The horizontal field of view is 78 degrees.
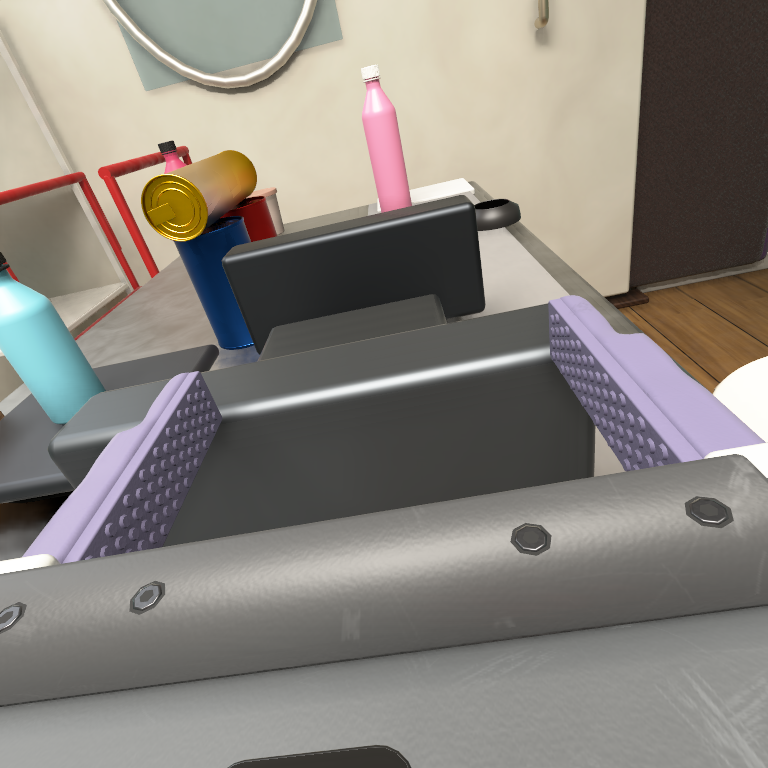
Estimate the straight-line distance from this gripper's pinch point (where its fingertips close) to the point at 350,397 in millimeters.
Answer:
16

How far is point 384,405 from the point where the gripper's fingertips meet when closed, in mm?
17

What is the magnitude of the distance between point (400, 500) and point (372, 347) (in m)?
0.061

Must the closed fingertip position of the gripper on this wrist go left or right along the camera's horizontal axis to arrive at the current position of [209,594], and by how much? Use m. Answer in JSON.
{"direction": "left", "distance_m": 0.019}

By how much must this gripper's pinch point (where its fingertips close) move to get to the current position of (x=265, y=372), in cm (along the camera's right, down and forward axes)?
(-4.2, 0.2, 2.9)

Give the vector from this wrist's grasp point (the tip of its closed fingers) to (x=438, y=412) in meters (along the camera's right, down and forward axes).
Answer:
(0.022, 0.017, 0.011)

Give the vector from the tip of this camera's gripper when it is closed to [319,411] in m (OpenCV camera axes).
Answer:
(-0.019, 0.016, 0.010)

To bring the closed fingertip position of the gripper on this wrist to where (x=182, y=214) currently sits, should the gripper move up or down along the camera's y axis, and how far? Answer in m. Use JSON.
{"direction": "up", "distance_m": 0.157}

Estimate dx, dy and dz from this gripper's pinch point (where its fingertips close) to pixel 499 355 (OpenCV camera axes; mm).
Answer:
(41, -3, 4)

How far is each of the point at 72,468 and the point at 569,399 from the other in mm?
181

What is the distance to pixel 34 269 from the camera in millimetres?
1905

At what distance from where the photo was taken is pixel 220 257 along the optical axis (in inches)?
19.24

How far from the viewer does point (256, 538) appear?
6.7 cm

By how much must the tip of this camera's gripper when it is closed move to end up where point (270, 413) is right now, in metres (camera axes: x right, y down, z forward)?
(-0.036, 0.017, 0.011)

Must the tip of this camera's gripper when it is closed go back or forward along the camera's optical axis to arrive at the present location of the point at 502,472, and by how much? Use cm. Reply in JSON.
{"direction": "forward", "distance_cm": 2.5}

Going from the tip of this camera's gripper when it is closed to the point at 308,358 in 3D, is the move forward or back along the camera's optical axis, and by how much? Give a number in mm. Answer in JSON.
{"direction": "forward", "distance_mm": 31}

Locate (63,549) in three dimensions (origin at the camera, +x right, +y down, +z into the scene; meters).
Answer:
(-0.063, 0.032, 0.093)

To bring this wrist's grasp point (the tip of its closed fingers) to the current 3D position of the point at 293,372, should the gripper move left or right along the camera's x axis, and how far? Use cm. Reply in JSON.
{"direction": "left", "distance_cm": 3.1}

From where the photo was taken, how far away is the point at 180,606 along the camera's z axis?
0.060 metres
